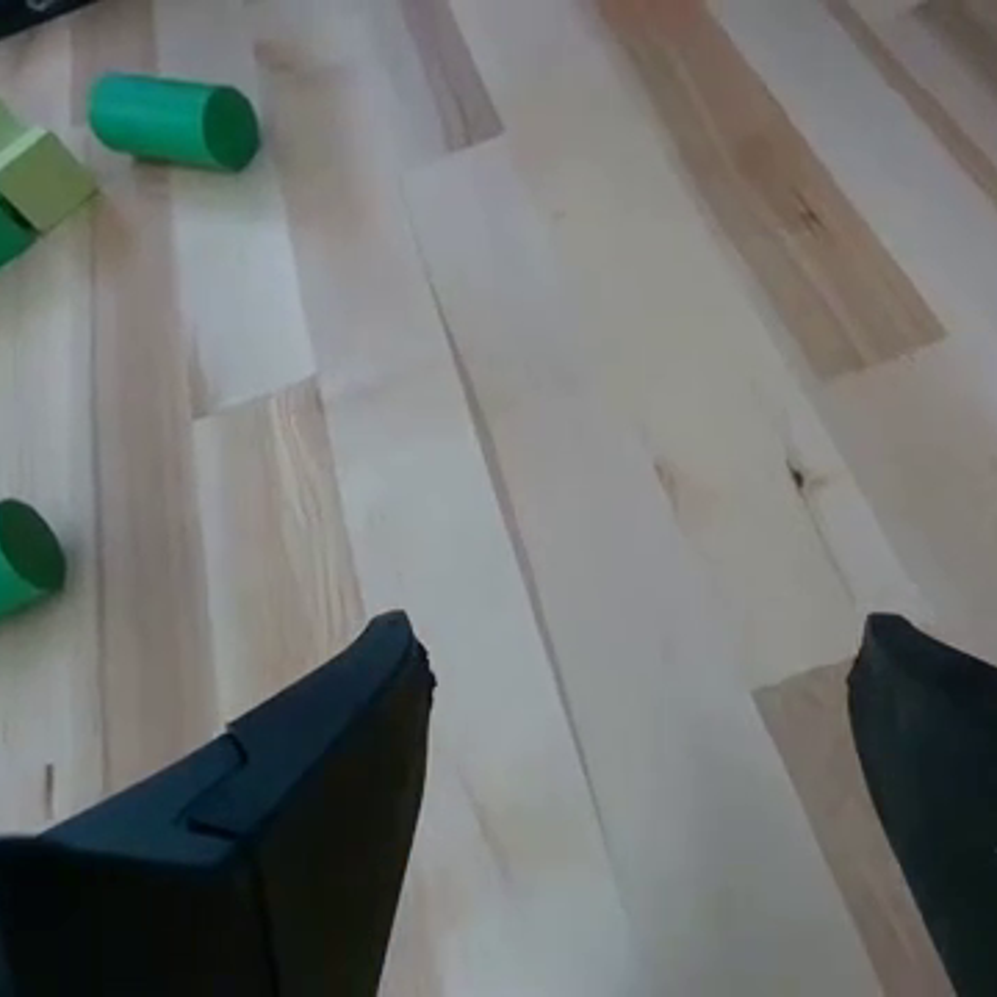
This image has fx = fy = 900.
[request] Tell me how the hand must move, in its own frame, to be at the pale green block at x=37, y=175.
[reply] The gripper should go 21.1 centimeters left, 5.9 centimeters up and 26.9 centimeters forward.
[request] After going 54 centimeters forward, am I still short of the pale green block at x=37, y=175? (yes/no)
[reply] No
